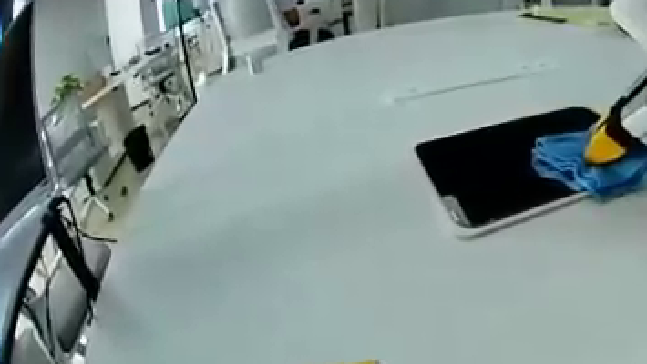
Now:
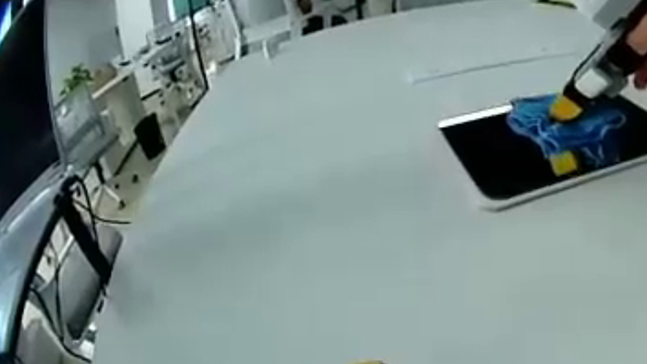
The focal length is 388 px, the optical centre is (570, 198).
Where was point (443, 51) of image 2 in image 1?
[428, 69]
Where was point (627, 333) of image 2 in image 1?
[609, 356]
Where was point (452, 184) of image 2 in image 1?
[436, 206]
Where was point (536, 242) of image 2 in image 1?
[518, 266]
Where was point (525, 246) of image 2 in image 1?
[508, 269]
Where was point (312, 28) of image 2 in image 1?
[299, 42]
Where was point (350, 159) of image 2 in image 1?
[335, 180]
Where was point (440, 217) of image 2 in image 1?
[423, 240]
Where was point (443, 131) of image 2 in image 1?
[427, 152]
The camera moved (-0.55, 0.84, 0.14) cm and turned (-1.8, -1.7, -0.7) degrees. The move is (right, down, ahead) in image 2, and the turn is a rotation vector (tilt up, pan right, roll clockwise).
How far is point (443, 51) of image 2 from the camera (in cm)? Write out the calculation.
Same point in image 1: (428, 69)
Lens distortion: too large to triangulate
Estimated depth ≈ 64.0 cm
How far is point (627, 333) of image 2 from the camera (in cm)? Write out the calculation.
Same point in image 1: (609, 356)
Lens distortion: too large to triangulate
Estimated depth ≈ 23.1 cm
